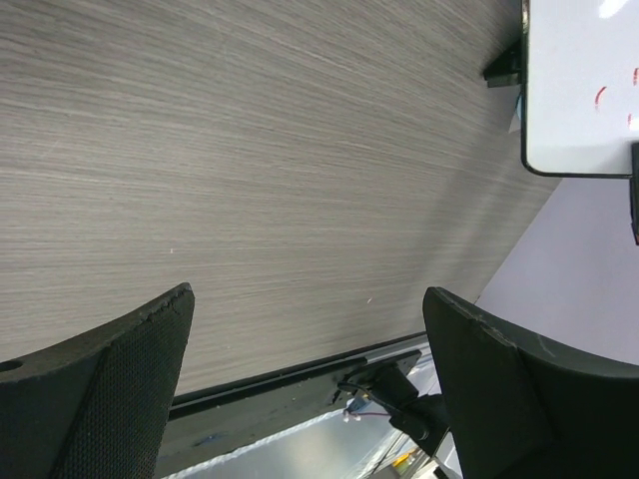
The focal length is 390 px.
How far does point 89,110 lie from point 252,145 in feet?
0.327

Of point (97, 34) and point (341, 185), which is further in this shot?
point (341, 185)

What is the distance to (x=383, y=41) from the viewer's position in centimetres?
28.3

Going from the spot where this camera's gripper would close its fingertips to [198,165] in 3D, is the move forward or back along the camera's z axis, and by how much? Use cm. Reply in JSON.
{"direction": "forward", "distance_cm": 10.4}

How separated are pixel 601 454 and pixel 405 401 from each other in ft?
1.935

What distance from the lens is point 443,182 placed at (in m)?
0.440

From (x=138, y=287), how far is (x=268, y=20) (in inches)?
7.84

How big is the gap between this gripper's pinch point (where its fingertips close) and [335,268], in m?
0.267

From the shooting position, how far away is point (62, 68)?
184mm

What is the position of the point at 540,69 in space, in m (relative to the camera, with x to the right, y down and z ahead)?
(0.192, -0.151, 0.339)

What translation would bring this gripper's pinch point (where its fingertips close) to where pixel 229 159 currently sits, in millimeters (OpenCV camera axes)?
(-58, -74, 115)

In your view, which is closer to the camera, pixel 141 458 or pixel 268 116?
pixel 141 458

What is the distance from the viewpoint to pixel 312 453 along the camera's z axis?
27.97 inches

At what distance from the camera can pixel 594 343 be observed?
0.708m

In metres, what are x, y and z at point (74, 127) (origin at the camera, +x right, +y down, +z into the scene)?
(-0.127, -0.059, 0.200)

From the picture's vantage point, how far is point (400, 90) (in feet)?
1.050

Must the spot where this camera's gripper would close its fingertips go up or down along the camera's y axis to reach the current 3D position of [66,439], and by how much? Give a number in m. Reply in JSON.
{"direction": "down", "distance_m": 0.018}

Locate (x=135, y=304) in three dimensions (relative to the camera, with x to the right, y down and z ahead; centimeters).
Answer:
(-13.7, 4.7, 28.8)

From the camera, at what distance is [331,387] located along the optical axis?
58.3 centimetres

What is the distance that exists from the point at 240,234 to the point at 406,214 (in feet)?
0.668

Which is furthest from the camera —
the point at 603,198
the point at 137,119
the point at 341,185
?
the point at 603,198

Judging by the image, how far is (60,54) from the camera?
7.10 inches

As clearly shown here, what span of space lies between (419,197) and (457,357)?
33.1 centimetres

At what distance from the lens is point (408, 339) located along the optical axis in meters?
0.662

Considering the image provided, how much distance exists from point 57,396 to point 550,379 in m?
0.089

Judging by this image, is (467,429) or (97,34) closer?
(467,429)

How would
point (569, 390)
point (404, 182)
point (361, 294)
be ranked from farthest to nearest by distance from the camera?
point (361, 294) > point (404, 182) > point (569, 390)
